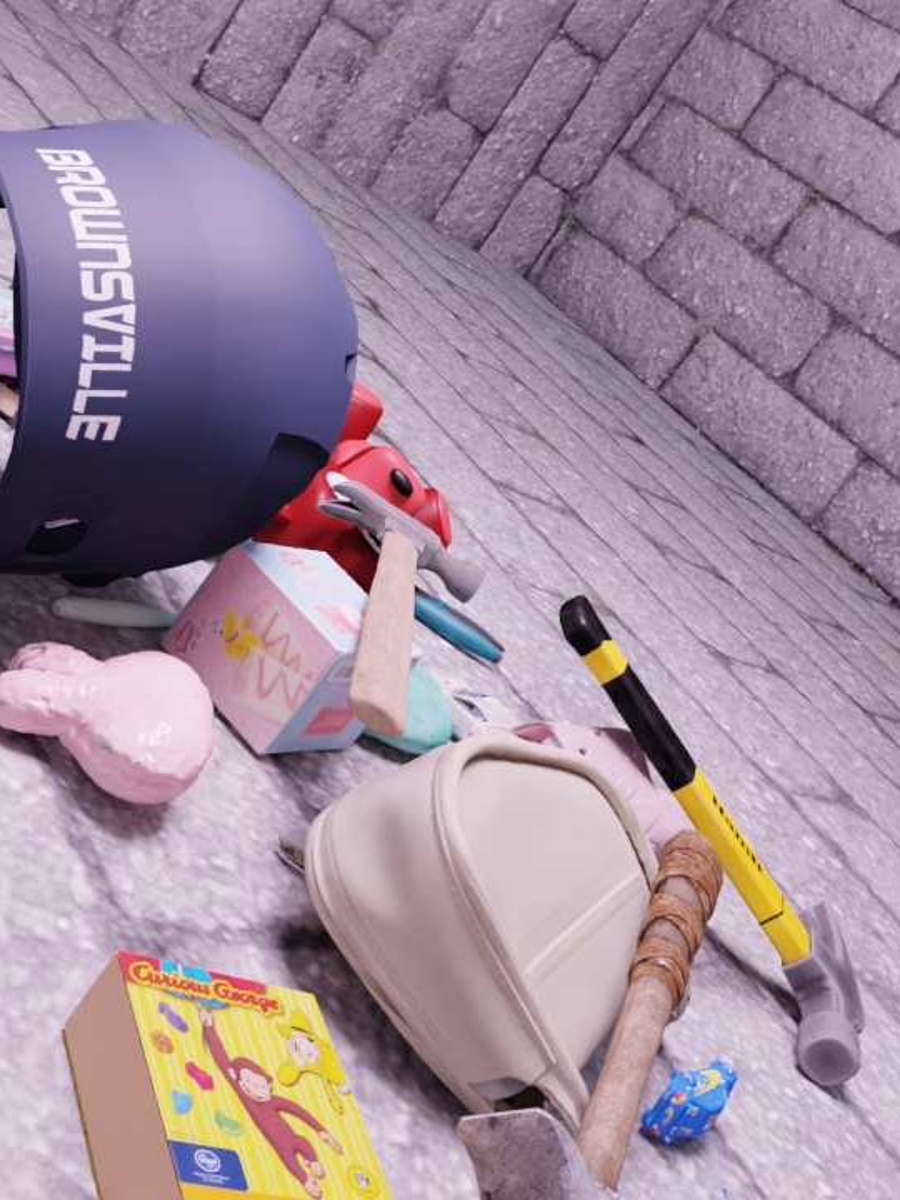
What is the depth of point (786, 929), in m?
0.942
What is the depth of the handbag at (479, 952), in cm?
74.3
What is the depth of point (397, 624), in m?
0.844
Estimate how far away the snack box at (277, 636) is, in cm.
85.9
